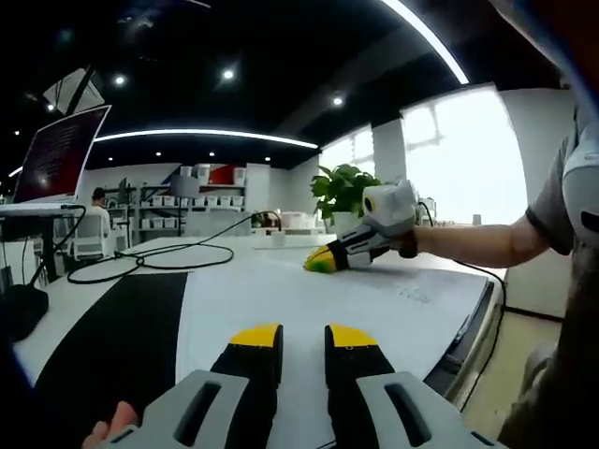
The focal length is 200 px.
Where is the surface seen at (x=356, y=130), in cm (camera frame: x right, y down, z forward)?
(97.1, -197.7, 322.3)

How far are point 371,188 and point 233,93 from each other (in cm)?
328.5

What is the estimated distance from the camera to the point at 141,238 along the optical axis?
154.74 inches

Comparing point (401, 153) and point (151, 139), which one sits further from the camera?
point (151, 139)

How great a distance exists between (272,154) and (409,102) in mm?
3754

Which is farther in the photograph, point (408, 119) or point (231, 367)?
point (408, 119)

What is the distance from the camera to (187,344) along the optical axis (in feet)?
0.337

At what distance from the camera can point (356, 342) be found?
3.44 inches

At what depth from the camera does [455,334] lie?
3.98 inches

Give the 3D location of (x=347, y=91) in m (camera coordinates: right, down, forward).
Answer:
(0.643, -2.139, 2.287)

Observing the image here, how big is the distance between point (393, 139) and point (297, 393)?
128.70 inches

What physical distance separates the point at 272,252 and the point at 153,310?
1.370 feet

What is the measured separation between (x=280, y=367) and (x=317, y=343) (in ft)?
0.129

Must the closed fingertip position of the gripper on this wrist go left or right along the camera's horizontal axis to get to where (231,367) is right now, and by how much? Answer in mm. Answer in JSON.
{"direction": "left", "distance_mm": 27}

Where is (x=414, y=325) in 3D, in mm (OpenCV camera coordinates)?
(84, 68, 123)

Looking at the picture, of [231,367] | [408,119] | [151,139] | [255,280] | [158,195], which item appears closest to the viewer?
[231,367]

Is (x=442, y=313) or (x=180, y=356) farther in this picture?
(x=442, y=313)

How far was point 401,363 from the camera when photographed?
0.086m

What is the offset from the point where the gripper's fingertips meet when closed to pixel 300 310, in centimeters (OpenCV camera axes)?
(0.0, 1.5, 4.5)

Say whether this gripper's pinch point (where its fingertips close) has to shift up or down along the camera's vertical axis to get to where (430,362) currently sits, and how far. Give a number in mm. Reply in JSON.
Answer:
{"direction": "down", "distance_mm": 23}

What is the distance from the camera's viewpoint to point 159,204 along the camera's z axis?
411.5 centimetres

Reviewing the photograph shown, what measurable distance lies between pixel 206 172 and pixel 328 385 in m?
5.485

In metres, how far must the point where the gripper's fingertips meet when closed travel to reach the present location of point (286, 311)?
0.046

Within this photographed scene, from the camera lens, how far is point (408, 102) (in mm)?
2190

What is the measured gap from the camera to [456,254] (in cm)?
26.1

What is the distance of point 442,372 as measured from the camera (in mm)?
72

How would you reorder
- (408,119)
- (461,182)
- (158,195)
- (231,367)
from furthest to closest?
(158,195) → (408,119) → (461,182) → (231,367)
